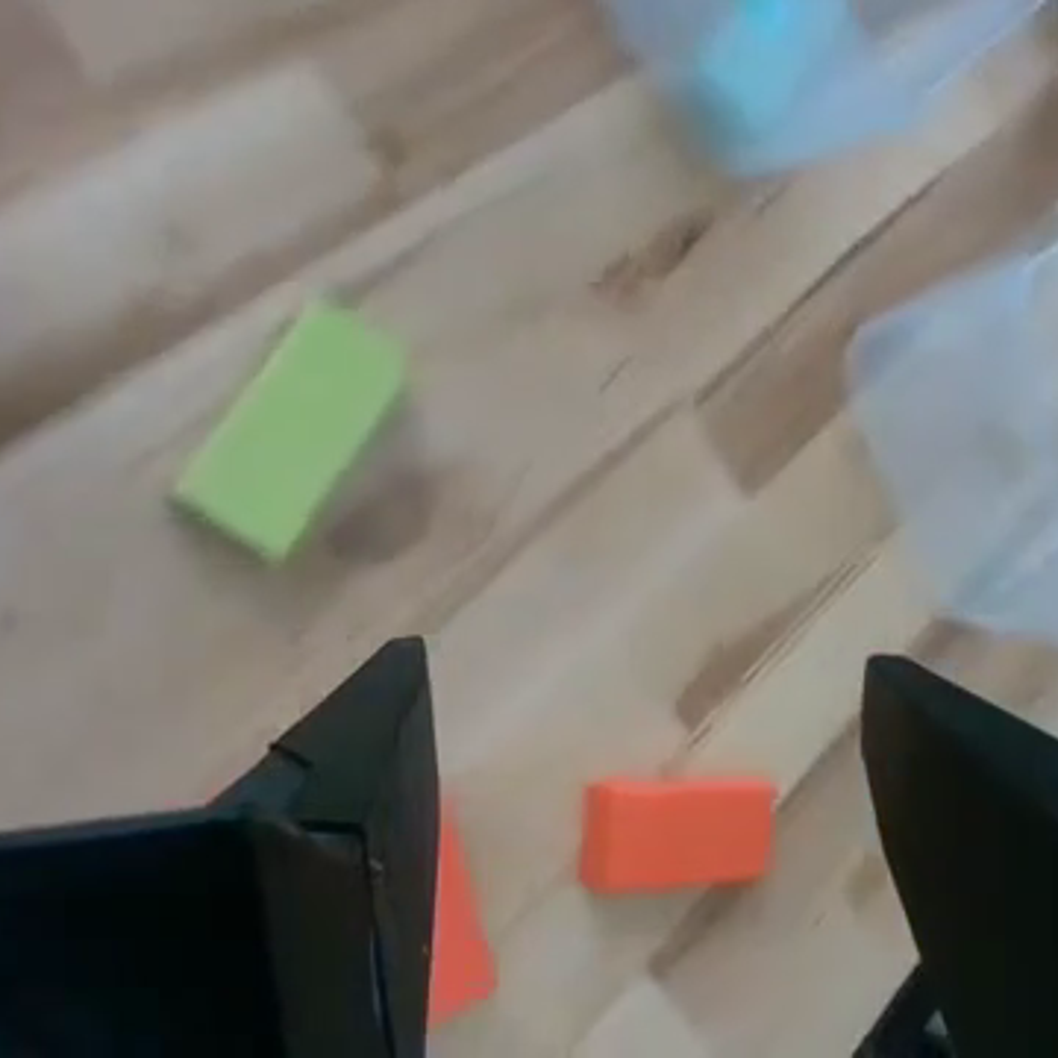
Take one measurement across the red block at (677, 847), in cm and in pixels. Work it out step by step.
True size ≈ 3.0 cm
Edge pixels: (677, 783), (677, 886)
Size in the image = 886 - 783 = 103 px
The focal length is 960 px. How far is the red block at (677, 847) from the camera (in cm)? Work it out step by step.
Depth = focal length × true size / size in the image = 960 × 3.0 / 103 = 28.0 cm
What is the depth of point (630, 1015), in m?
0.29
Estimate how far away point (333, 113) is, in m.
0.25
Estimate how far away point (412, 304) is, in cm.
25.9
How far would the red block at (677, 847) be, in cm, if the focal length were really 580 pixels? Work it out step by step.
Depth = focal length × true size / size in the image = 580 × 3.0 / 103 = 16.9 cm
